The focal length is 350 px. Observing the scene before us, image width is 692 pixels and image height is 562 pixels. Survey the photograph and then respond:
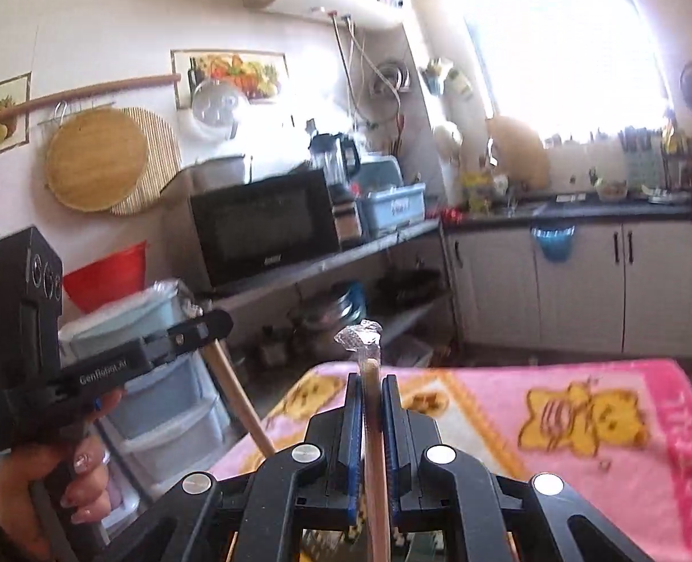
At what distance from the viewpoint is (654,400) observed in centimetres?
36.4

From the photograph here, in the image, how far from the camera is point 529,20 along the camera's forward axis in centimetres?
145.5

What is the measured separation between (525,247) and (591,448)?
117.1 cm

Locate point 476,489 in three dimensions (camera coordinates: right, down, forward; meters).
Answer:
(0.026, 0.043, 0.059)

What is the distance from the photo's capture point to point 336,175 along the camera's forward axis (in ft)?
4.111

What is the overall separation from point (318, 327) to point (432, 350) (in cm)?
58.0

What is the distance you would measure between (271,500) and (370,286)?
5.585 ft

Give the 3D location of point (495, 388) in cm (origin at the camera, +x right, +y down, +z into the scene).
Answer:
(26.8, 19.2, 56.8)

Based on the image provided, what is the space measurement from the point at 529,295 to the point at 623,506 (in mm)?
1304

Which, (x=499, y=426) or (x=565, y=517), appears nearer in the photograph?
(x=565, y=517)

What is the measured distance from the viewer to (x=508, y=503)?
0.058 meters

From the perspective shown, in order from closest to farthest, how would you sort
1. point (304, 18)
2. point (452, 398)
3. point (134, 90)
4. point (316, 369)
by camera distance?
point (452, 398) → point (316, 369) → point (134, 90) → point (304, 18)

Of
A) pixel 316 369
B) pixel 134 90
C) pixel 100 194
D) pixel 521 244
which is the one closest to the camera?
pixel 316 369

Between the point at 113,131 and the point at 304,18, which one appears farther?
the point at 304,18

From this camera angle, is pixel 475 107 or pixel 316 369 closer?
pixel 316 369

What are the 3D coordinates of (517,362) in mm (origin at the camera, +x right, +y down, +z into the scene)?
(836, 397, 1535)

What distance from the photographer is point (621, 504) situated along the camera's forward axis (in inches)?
9.52

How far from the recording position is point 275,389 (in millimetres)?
1077

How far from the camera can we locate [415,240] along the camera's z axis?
5.794 feet

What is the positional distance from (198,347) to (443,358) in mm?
1400

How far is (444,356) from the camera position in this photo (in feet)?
4.797

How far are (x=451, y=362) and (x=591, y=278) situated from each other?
773 millimetres

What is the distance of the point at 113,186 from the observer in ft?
3.049
